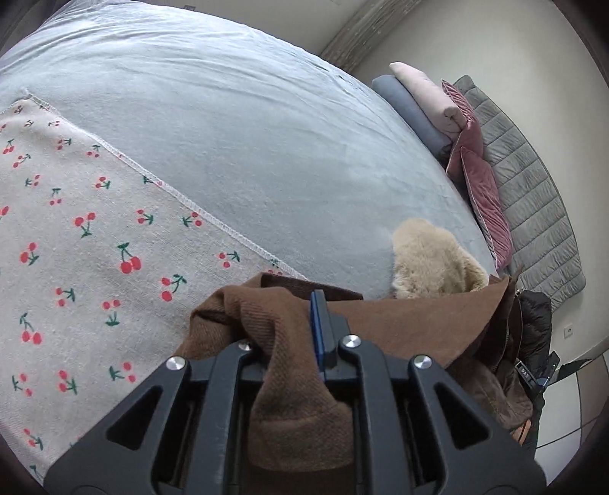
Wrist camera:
The surface at column 232, row 351 sits eighty-one millimetres from the camera.
Between the surface at column 371, row 53 and the surface at column 195, row 400, the one that lies farther from the camera is the surface at column 371, row 53.
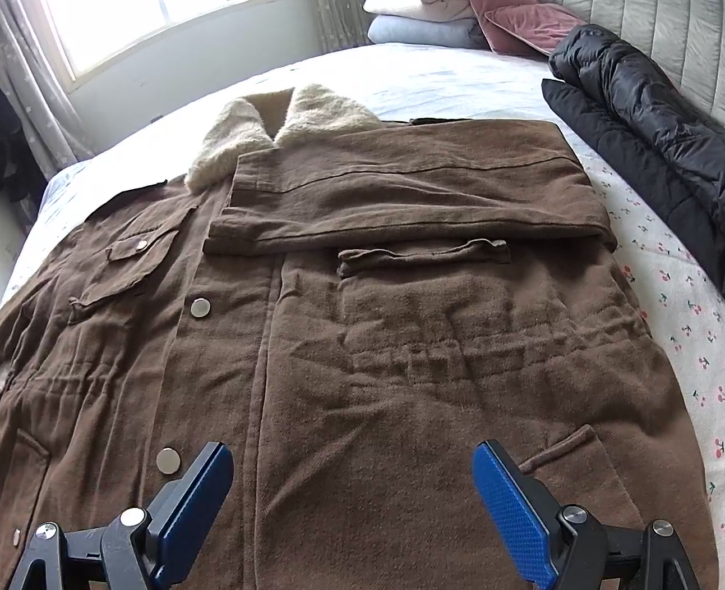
The surface at column 256, row 412 sits one hundred sixty-six millimetres from the camera.
Between the surface at column 322, row 154 and the surface at column 559, row 471, the one that lies farther from the camera is the surface at column 322, row 154.
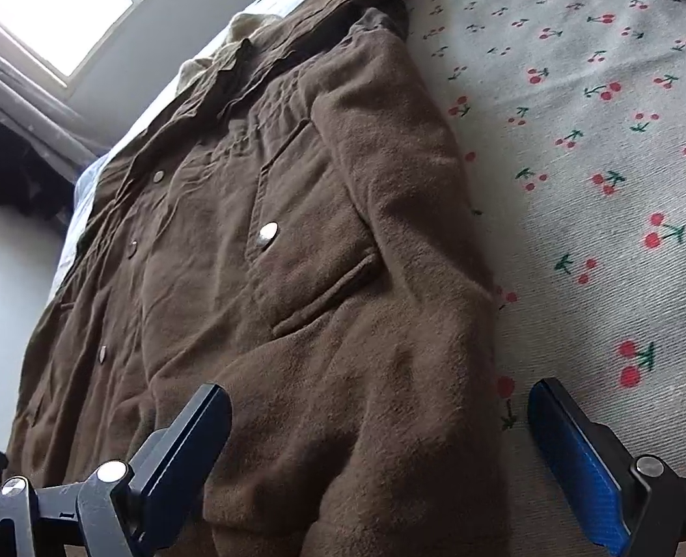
The surface at column 402, row 508 sits seventy-seven millimetres from the camera.
Between the surface at column 561, row 200 and the surface at column 453, row 532, the one that lies farther from the camera is the surface at column 561, row 200.
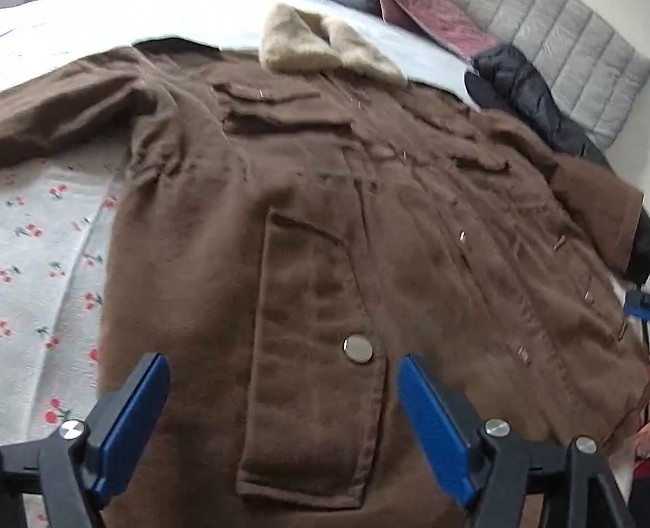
The surface at column 496, row 224 sits three hundred fifty millimetres from the camera.
Between the surface at column 201, row 327 and the surface at column 339, row 476, the one that lies farther from the camera is the surface at column 201, row 327.
